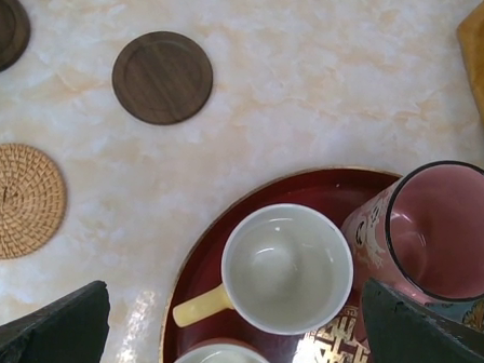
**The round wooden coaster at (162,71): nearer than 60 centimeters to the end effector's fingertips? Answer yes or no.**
yes

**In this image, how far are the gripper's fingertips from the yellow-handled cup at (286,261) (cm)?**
19.4 centimeters

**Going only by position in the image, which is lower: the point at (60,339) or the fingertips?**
the point at (60,339)

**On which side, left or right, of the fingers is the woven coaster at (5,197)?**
left

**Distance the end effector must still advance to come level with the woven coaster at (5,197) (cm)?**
17.1 centimeters

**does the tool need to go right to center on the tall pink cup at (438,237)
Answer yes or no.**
yes

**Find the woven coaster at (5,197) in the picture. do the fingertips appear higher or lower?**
lower

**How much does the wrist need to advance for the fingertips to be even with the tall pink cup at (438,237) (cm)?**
13.0 centimeters

